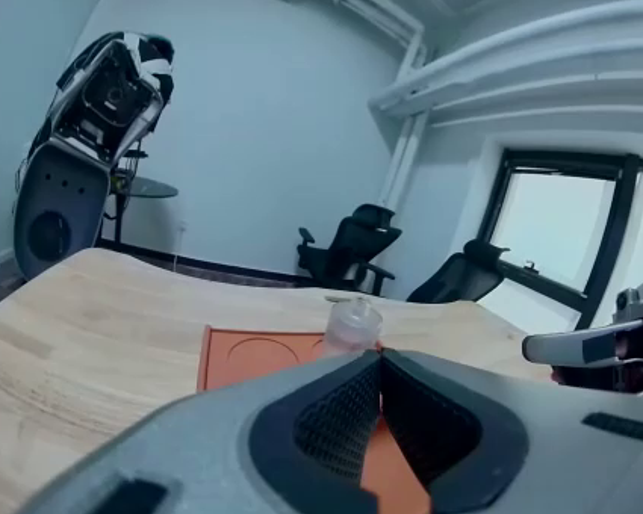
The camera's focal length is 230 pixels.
> how far apart the surface at (412, 268) and the surface at (221, 337)
Use cm.
174 cm
> Work out how far the surface at (425, 260) is from the point at (251, 357). Use cm.
166 cm
> Compare the depth of the surface at (425, 260) and the point at (251, 357). Which is farther?
the surface at (425, 260)
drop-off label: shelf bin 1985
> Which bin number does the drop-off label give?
Bin 1985
> How much larger is the depth of the surface at (453, 47) than that of the surface at (221, 337)? Use cm.
112 cm
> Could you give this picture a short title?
Gripper over a wooden tabletop
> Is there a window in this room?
Yes, there is a dark-framed window on the right.
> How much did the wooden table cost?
Can't tell from the photo.
